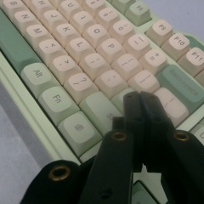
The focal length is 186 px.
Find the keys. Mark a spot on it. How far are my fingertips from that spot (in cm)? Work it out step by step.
Where the fingertips would meet: pixel (138, 112), depth ≈ 11.2 cm
Keys: pixel (93, 64), depth ≈ 13.0 cm
Ahead = object depth - fingertip depth = 13.0 - 11.2 = 1.8 cm
Right of the fingertips ≈ -3.0 cm
Down from the fingertips ≈ -3.3 cm
Total distance = √(ahead² + right² + down²) = √(1.8² + (-3.0)² + (-3.3)²) = 4.8 cm
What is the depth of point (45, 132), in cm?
11.0
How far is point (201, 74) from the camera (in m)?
0.138
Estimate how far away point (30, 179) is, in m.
0.114
